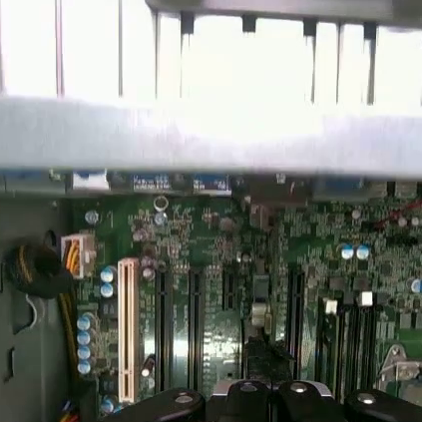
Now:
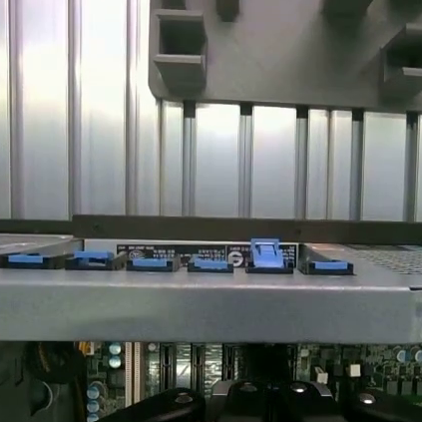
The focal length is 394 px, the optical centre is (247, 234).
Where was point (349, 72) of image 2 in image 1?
out of view
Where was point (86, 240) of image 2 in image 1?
hidden
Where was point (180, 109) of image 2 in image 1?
[176, 21]
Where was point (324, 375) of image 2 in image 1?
[333, 303]
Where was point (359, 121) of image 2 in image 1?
[371, 36]
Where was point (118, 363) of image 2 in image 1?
[110, 292]
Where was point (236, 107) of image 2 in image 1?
[238, 19]
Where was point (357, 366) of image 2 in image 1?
[369, 294]
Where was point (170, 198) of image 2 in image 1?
hidden
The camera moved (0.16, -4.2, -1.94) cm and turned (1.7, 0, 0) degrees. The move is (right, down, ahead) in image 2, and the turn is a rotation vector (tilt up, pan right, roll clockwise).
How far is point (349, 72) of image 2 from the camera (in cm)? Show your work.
Match in image 1: out of view, so can't triangulate
Depth ≈ 27.1 cm
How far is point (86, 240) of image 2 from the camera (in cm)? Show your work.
Match in image 1: hidden, so can't triangulate
Depth ≈ 25.7 cm
